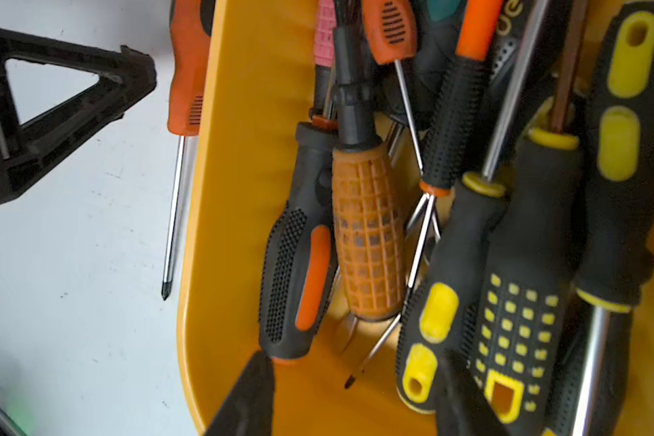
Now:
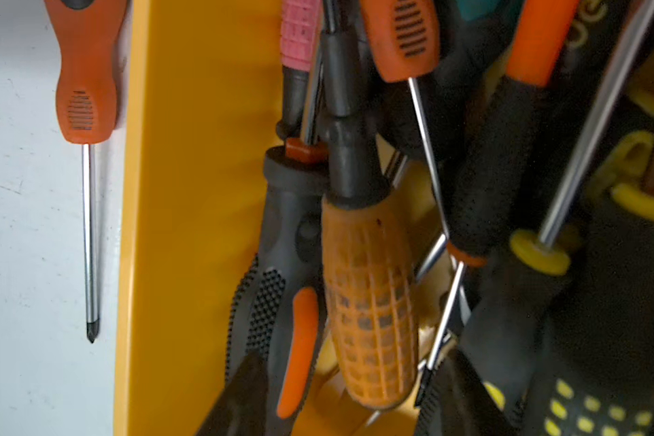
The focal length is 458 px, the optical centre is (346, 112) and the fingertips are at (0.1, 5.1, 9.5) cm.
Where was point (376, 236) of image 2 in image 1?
[368, 172]
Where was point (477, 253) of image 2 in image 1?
[442, 187]
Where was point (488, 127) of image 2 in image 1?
[445, 91]
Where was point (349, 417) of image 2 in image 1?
[356, 356]
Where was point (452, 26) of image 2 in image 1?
[426, 27]
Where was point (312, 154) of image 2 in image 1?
[330, 123]
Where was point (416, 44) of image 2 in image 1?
[397, 35]
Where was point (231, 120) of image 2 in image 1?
[276, 101]
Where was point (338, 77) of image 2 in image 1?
[344, 57]
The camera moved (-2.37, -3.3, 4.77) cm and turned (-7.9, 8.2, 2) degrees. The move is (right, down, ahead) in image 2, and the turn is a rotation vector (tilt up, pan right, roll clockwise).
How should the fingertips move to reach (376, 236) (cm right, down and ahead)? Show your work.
Match in image 1: (368, 172)
Lens distortion: small
Corrected for the turn = (368, 172) rotated by (7.9, -8.2, -2) degrees = (303, 109)
Disparity in y = 109 - 236 = -127 px
Pixels from centre = 109 - 112 = -3 px
Depth = (focal length * move down - pixels from centre * move ahead) / disparity = (458 * (-3.3) - (-3) * 4.77) / (-127) = (-1511.4 - (-14.31)) / (-127) = -1497.09 / (-127) = 11.8 cm
Right of the camera: about 0.8 cm
Down from the camera: about 3.0 cm
Offset = (right, down, depth) - fingertips = (0.8, 3.0, 11.8) - (0.1, 5.1, 9.5) = (0.7, -2.1, 2.3) cm
Would the fingertips close on that exact spot? no
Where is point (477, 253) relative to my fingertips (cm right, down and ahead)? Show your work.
Match in image 1: (442, 187)
Lens distortion: small
Corrected for the turn = (442, 187) rotated by (7.9, -8.2, -2) degrees = (376, 120)
Disparity in y = 120 - 253 = -133 px
Pixels from centre = 120 - 112 = 8 px
Depth = (focal length * move down - pixels from centre * move ahead) / disparity = (458 * (-3.3) - 8 * 4.77) / (-133) = (-1511.4 - 38.16) / (-133) = -1549.56 / (-133) = 11.7 cm
Right of the camera: about 3.4 cm
Down from the camera: about 3.3 cm
Offset = (right, down, depth) - fingertips = (3.4, 3.3, 11.7) - (0.1, 5.1, 9.5) = (3.3, -1.8, 2.2) cm
Would the fingertips close on that exact spot? no
